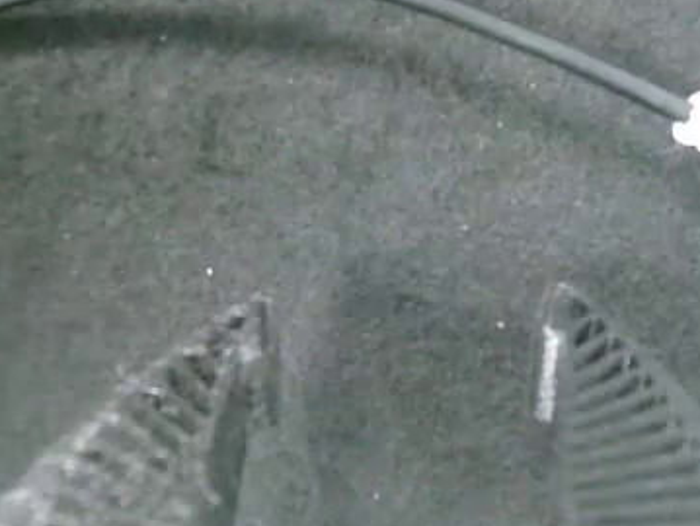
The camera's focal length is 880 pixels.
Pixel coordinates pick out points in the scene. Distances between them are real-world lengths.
Give me the direct distance from the point at [373, 525] to the point at [601, 332]. Roughly is fine. 5 cm
hey which is further back, the point at [492, 433] or the point at [601, 332] the point at [492, 433]
How far does the point at [108, 390] lie from the point of view of this shot? Roughly is fine. 14 cm
quick q: the point at [373, 525] under 7.7 cm from the cam? Reply YES or NO. NO
